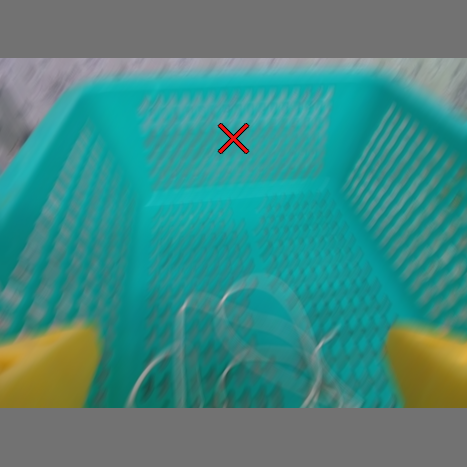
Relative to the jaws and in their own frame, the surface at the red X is 0.6 centimetres left, 3.9 centimetres up and 19.3 centimetres forward.
